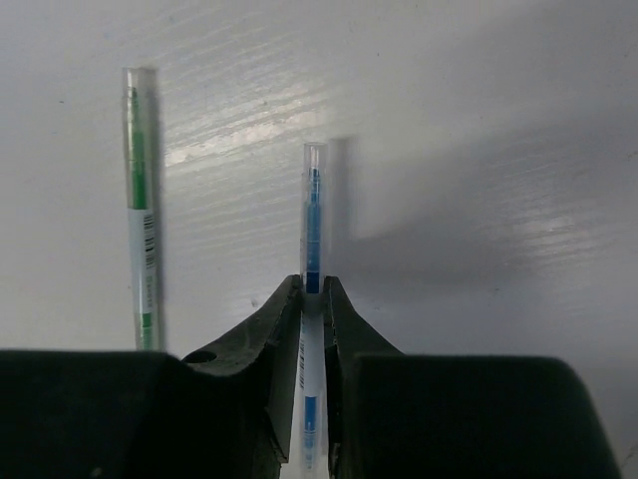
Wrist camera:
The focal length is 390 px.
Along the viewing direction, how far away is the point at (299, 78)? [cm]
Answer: 13.8 centimeters
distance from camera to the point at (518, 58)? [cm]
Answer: 12.5 centimeters
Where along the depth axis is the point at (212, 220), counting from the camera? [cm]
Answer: 16.1 centimeters
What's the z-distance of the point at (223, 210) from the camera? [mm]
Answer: 158 millimeters
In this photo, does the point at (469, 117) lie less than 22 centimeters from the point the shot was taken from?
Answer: Yes
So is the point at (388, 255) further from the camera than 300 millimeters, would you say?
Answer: No
